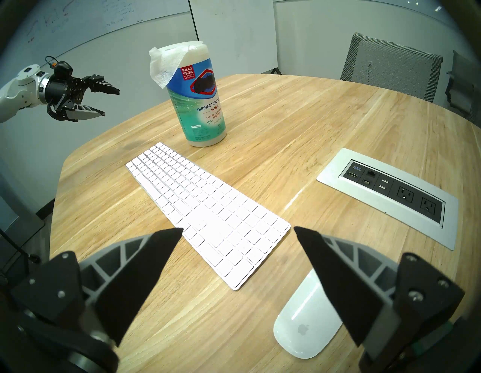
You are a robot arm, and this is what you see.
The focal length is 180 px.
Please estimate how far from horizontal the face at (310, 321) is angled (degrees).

6 degrees

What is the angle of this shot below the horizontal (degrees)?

45 degrees

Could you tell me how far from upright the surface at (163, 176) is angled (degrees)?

87 degrees

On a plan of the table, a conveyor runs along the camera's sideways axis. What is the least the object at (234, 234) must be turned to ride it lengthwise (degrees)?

44 degrees

